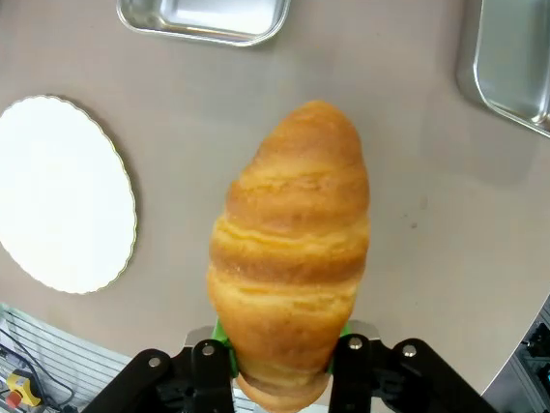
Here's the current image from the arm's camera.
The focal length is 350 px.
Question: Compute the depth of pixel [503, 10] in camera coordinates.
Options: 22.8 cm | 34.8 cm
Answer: 22.8 cm

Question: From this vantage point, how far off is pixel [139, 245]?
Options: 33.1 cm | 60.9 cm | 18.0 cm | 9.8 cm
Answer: 33.1 cm

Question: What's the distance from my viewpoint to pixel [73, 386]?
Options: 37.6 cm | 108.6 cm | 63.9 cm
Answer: 63.9 cm

